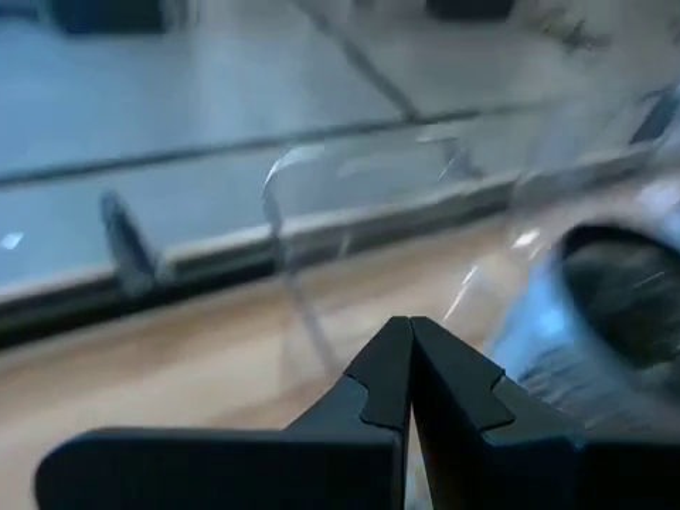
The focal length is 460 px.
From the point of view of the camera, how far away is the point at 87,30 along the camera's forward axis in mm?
2310

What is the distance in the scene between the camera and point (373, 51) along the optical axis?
103.57 inches

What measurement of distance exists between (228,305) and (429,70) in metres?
2.590

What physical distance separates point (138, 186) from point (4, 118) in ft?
2.087

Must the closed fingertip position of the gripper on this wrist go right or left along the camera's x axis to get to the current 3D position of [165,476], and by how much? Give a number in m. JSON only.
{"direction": "left", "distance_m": 0.032}

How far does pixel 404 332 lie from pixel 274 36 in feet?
9.204

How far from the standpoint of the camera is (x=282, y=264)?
29.7 centimetres

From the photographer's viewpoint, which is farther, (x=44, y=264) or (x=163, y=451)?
(x=44, y=264)

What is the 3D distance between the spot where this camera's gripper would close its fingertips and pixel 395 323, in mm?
11

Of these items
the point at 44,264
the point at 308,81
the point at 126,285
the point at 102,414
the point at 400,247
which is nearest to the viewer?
the point at 102,414

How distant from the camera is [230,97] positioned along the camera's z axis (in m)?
2.109

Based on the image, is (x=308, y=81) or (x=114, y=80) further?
(x=308, y=81)

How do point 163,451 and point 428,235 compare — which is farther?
point 428,235

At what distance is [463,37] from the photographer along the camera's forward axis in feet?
9.649

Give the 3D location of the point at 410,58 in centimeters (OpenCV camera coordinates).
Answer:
(40.8, -113.2, 263.1)

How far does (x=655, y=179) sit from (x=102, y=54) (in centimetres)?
241.6

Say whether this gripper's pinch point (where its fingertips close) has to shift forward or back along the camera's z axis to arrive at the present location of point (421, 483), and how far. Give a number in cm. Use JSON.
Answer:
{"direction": "forward", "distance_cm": 10.8}

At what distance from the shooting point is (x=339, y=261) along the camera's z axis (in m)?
0.309

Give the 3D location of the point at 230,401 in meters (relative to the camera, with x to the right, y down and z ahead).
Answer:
(-0.055, 0.075, 0.236)

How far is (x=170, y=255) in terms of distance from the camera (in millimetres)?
272

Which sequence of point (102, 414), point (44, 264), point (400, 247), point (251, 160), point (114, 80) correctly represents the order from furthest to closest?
point (114, 80) > point (251, 160) > point (44, 264) > point (400, 247) > point (102, 414)

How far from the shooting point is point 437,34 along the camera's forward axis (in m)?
2.924

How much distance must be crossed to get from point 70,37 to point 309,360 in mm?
2597

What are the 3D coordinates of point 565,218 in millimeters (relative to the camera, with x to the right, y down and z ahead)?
(189, -30, 370)

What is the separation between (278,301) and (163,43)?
8.129 ft

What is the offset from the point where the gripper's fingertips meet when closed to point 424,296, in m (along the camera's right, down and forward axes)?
(0.037, 0.007, 0.188)

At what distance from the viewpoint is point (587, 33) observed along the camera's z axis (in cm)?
328.1
